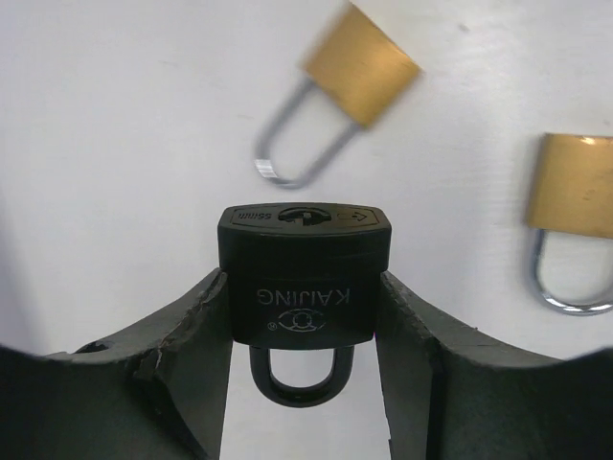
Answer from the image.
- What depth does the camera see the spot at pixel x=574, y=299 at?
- It's about 22.0 cm away.
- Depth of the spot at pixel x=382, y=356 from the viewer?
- Approximately 12.9 cm.
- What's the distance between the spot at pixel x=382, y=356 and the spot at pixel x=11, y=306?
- 46.1 cm or so.
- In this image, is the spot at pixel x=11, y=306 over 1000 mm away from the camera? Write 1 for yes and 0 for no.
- 0
